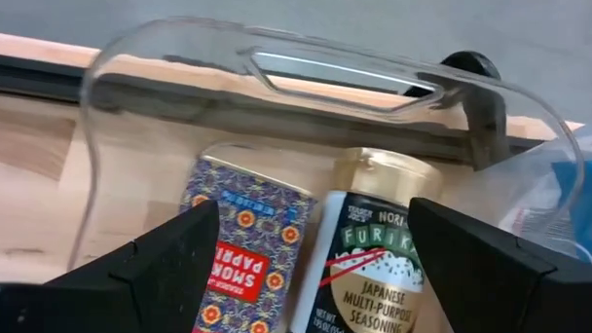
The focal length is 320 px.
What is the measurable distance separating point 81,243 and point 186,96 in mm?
109

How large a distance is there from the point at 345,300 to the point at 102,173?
0.537ft

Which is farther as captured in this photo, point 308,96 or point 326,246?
point 308,96

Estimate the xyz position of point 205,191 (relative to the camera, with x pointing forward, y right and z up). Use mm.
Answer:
(149, -43, -12)

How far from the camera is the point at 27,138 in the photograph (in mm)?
196

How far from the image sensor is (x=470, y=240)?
7.7 cm

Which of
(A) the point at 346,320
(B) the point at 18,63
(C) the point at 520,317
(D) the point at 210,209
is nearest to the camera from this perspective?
(C) the point at 520,317

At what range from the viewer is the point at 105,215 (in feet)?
0.632

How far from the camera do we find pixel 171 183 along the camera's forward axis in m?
0.200

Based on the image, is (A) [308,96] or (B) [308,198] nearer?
(B) [308,198]

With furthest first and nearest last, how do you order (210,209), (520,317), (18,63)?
(18,63), (210,209), (520,317)

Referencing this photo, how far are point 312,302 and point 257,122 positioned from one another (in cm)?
11.4

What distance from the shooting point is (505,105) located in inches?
7.48

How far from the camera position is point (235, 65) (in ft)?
0.695

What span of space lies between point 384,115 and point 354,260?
10.7 centimetres

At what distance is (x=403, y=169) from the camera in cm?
15.3

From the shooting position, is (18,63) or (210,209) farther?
(18,63)

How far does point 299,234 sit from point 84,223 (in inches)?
5.39

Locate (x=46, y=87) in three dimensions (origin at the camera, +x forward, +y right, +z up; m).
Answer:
(0.192, -0.155, 0.049)

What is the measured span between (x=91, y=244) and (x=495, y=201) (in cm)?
23.9

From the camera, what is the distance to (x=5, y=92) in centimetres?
20.0

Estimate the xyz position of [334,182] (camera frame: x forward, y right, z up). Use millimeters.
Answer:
(161, 19, -8)

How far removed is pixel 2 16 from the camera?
8.23 inches
